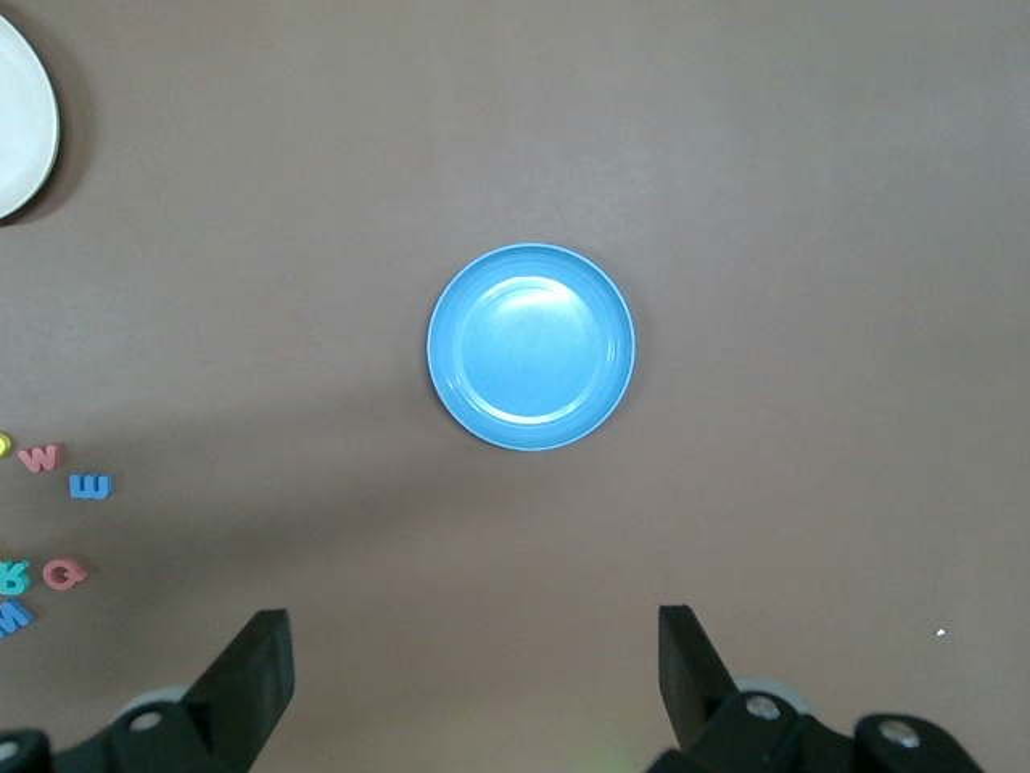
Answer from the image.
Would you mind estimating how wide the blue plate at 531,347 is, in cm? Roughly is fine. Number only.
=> 20
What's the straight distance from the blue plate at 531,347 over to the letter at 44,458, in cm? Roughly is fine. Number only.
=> 49
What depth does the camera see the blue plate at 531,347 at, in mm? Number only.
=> 607
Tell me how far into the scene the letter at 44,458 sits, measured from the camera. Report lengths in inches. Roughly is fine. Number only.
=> 24
